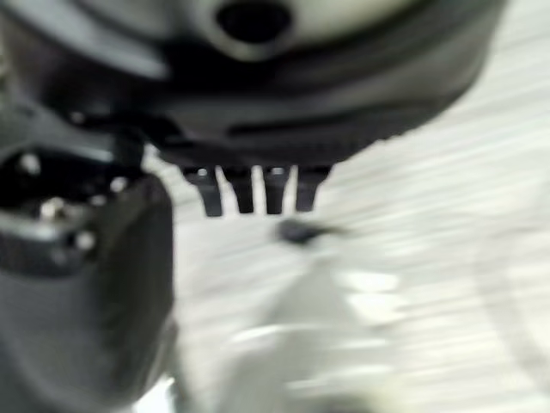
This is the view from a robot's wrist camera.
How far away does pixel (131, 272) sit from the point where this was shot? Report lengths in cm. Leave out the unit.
8.4
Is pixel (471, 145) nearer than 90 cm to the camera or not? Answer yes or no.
yes
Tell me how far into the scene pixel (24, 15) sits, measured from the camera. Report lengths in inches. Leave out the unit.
1.7
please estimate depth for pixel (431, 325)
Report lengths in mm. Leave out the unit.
584
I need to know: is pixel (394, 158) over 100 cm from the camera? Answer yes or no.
no
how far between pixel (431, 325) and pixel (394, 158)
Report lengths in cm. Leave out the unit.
38.6
